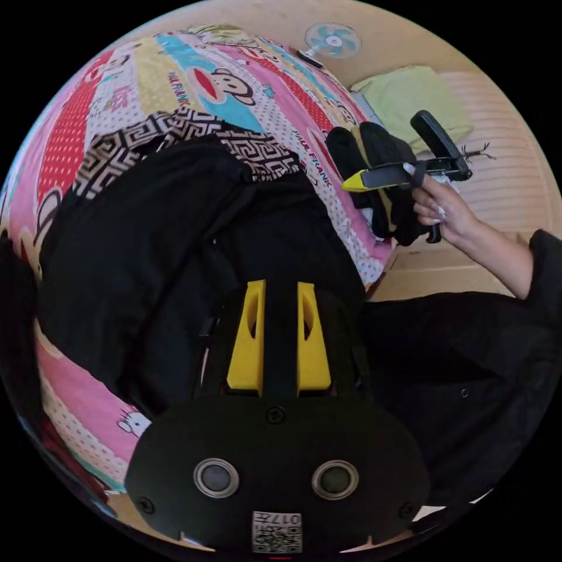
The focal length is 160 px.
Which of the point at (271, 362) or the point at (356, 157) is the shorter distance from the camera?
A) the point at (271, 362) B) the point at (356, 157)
A
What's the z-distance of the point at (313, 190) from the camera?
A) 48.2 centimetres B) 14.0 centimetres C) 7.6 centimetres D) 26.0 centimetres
D
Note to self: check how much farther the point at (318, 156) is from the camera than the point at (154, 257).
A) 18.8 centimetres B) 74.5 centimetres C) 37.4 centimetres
A
